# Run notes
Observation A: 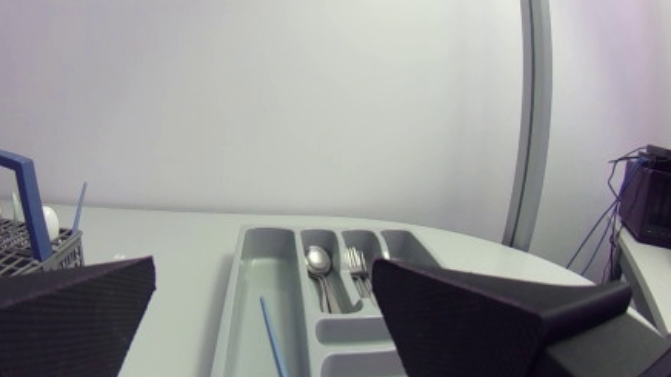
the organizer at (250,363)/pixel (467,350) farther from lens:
The organizer at (250,363)
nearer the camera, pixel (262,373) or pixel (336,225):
Pixel (262,373)
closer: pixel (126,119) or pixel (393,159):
Pixel (126,119)
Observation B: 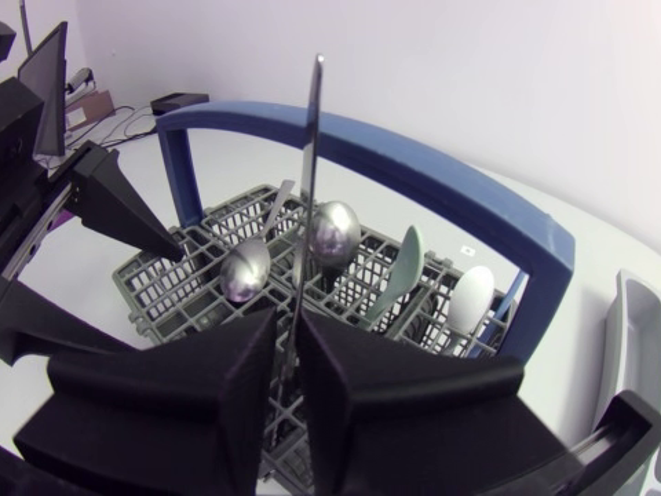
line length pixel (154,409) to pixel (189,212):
7.6 inches
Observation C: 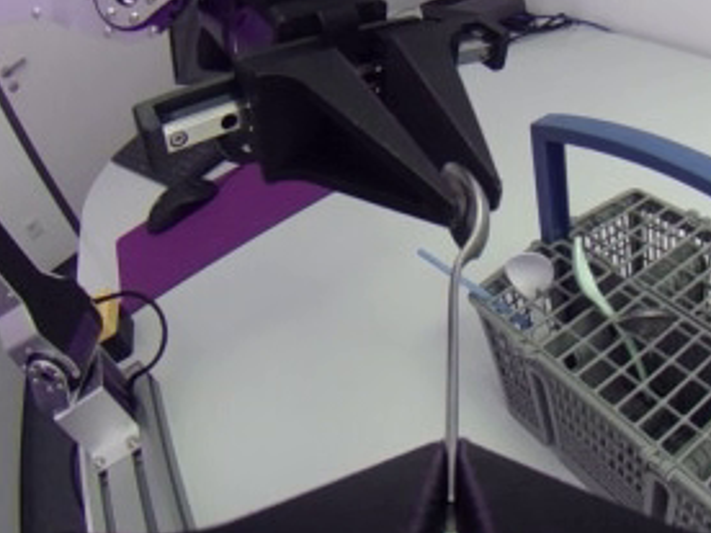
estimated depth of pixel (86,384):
18.2 inches
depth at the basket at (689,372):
9.6 inches
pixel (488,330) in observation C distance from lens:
13.9 inches
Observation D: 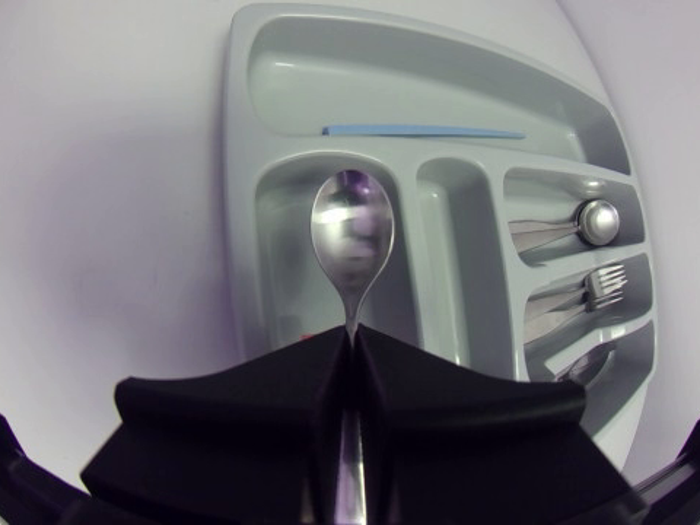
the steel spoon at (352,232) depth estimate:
4.3 inches
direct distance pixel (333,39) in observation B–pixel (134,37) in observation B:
44.9 inches
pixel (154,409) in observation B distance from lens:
1.3 inches
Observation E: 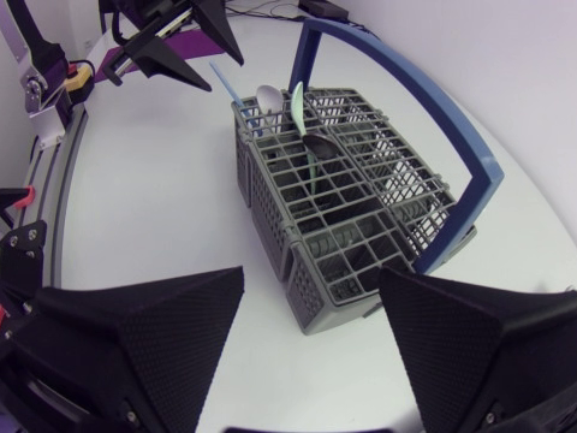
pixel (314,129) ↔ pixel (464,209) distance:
6.2 inches
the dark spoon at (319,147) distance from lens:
8.4 inches
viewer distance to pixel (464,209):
4.6 inches
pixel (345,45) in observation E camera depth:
27.7 inches
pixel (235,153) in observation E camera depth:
14.9 inches
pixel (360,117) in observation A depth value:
31.7 inches
